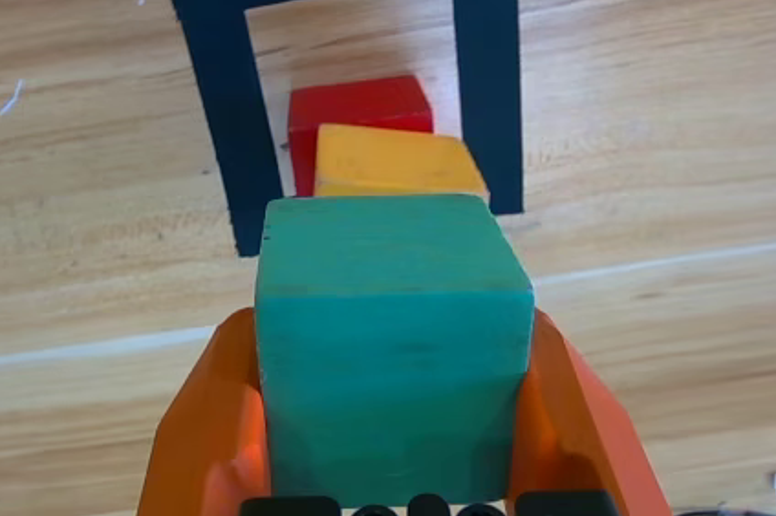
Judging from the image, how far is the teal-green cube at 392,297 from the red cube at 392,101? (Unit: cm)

Around 11.4 centimetres

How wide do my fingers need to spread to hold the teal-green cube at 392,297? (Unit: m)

Around 0.042 metres

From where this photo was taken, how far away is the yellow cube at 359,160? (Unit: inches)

Around 6.9 inches

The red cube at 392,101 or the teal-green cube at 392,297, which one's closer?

The teal-green cube

